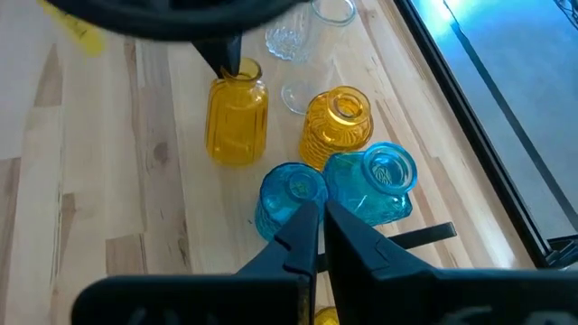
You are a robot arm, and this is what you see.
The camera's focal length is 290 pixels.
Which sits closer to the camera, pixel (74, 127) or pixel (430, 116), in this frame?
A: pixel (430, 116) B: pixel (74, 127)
B
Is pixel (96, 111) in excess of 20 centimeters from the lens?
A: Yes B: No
A
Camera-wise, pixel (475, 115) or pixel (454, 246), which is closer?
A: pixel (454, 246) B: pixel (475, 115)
A
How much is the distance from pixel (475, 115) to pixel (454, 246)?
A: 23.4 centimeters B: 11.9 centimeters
A
